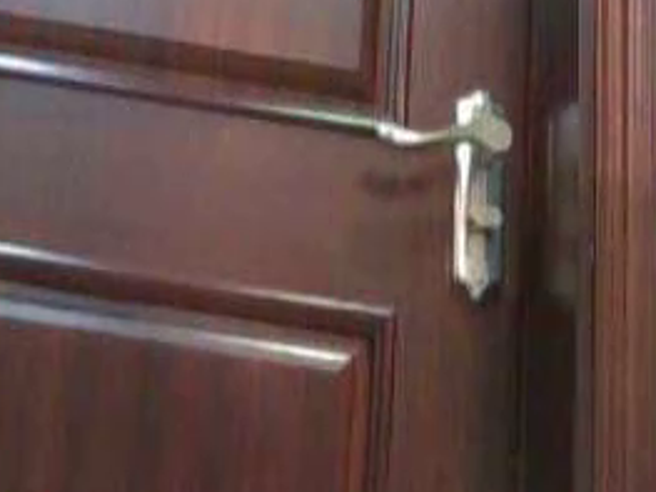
Along the camera's viewing axis, the spot at pixel [387, 253] is 0.765 m out.
The distance separating the spot at pixel [258, 211] and the spot at pixel [387, 253] is roughly 0.122 m.
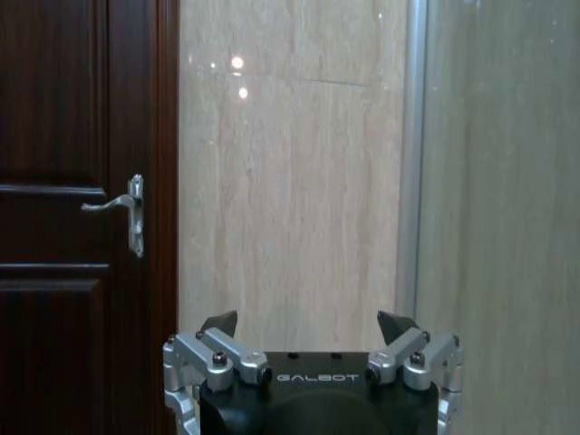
Along the camera's viewing axis, the spot at pixel [373, 117] is 0.690 m out.
The distance separating the spot at pixel [229, 395] and the spot at pixel [121, 198] is roughly 0.676 m.
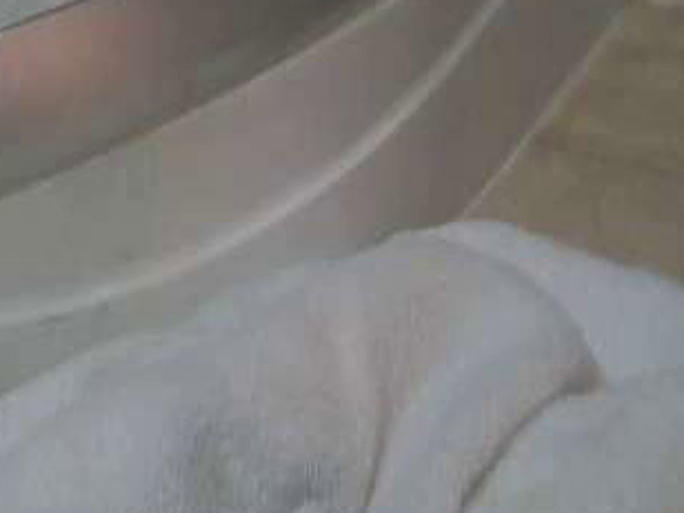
Along the camera's viewing axis, the spot at pixel [216, 354] is 0.254 m out.
The distance separating the spot at pixel [176, 249] and the spot at pixel [460, 9] is roughly 0.266 m.
